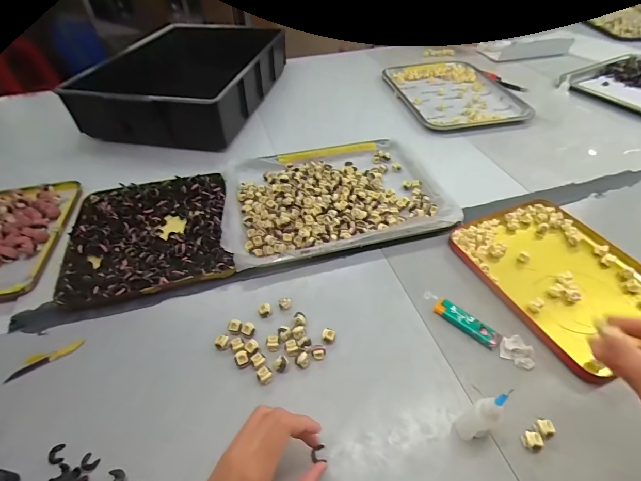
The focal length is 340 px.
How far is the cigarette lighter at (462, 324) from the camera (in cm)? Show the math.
Edges: (436, 302), (498, 344)
Actual size ≈ 9.2 cm
Size in the image = √((498 − 436)² + (344 − 302)²) = 75 px
Distance from the camera = focal length × actual size ÷ size in the image = 340 × 9.2 ÷ 75 = 41.7 cm
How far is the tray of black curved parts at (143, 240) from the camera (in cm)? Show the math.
Edges: (52, 295), (234, 265)
Actual size ≈ 28.0 cm
Size in the image = √((234 − 52)² + (295 − 265)²) = 184 px
Distance from the camera = focal length × actual size ÷ size in the image = 340 × 28.0 ÷ 184 = 51.7 cm
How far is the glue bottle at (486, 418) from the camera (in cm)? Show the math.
Edges: (460, 437), (513, 389)
Actual size ≈ 6.5 cm
Size in the image = √((513 − 460)² + (437 − 389)²) = 72 px
Distance from the camera = focal length × actual size ÷ size in the image = 340 × 6.5 ÷ 72 = 30.7 cm
